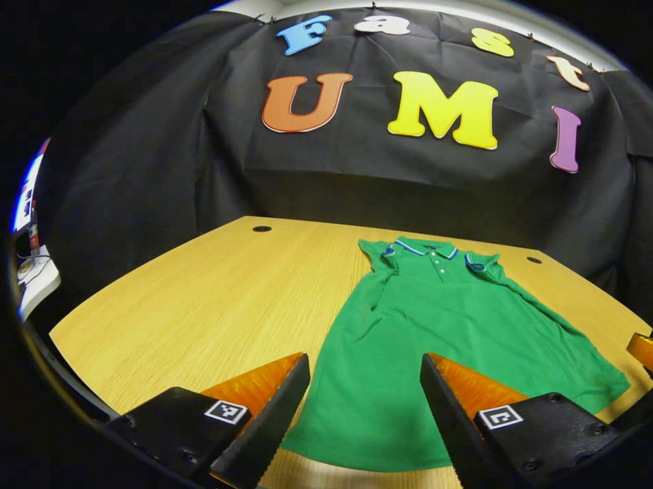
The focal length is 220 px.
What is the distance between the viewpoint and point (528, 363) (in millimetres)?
135

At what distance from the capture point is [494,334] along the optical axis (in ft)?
0.66

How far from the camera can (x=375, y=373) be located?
0.18m

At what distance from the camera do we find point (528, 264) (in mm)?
399

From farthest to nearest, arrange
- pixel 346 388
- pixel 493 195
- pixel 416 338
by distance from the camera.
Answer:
pixel 493 195 > pixel 416 338 > pixel 346 388

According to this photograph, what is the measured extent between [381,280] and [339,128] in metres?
0.49

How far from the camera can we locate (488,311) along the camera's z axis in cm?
24.6

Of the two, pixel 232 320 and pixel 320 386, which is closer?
pixel 320 386

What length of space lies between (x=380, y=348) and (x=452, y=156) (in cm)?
57.1

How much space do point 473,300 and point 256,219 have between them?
0.64m

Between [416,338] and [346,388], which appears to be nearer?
[346,388]

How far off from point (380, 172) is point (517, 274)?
0.47 metres

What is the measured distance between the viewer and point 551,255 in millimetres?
468

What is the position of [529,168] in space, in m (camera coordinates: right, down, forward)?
(0.603, -0.280, 0.408)

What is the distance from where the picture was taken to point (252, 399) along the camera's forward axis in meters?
0.07

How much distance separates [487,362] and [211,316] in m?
0.34

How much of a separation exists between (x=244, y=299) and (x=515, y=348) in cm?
37.8

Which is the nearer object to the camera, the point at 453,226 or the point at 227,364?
the point at 227,364

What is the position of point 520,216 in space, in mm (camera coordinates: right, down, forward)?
(605, -108, 481)

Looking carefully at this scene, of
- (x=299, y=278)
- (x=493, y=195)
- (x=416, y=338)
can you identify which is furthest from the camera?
(x=493, y=195)

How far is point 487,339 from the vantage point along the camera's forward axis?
0.20 m

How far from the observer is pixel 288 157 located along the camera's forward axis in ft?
1.98

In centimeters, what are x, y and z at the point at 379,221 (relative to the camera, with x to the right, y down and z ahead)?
(15.4, -7.8, 61.5)
